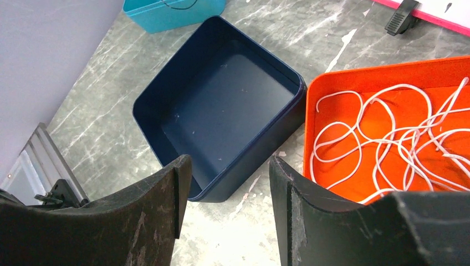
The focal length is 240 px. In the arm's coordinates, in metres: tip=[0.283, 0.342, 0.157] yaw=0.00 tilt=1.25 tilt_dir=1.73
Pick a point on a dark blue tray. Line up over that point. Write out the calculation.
Dark blue tray: pixel (219, 111)
Going straight down, the gripper lands at: (290, 187)
Gap right in the picture ≈ -0.094 m
Gap up in the picture ≈ 0.112 m
Picture right, in the arm's axes = (cos(yaw), sin(yaw)) = (cos(0.00), sin(0.00)) = (1.000, 0.000)
Picture up, in the arm's axes = (-sin(yaw), cos(yaw)) = (0.000, 1.000)
Move = gap right · picture right + gap up · picture up = -0.094 · (1.000, 0.000) + 0.112 · (0.000, 1.000) = (-0.094, 0.112) m
New position = tip + move = (0.283, 0.342) + (-0.094, 0.112) = (0.189, 0.454) m
Length of the move = √((-0.094)² + 0.112²) = 0.146 m
Lined up already (within 0.02 m)? 0.146 ≥ 0.02, so no
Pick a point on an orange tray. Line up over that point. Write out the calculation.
Orange tray: pixel (436, 76)
Going straight down, the gripper lands at: (290, 187)
Gap right in the picture ≈ 0.148 m
Gap up in the picture ≈ 0.087 m
Picture right, in the arm's axes = (cos(yaw), sin(yaw)) = (cos(0.00), sin(0.00)) = (1.000, 0.000)
Picture up, in the arm's axes = (-sin(yaw), cos(yaw)) = (0.000, 1.000)
Move = gap right · picture right + gap up · picture up = 0.148 · (1.000, 0.000) + 0.087 · (0.000, 1.000) = (0.148, 0.087) m
New position = tip + move = (0.283, 0.342) + (0.148, 0.087) = (0.431, 0.429) m
Length of the move = √(0.148² + 0.087²) = 0.172 m
Lined up already (within 0.02 m)? 0.172 ≥ 0.02, so no
